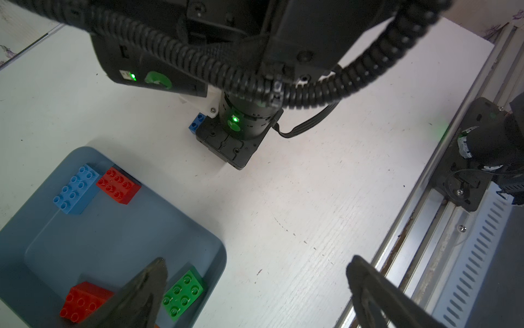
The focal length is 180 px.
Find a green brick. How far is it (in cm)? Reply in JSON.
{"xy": [184, 293], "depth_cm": 23.6}
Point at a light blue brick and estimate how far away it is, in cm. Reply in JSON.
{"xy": [75, 188], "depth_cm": 27.2}
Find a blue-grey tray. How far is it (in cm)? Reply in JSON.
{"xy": [113, 236], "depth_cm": 27.3}
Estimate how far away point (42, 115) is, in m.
0.327
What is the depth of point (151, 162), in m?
0.305
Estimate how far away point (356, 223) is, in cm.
28.4
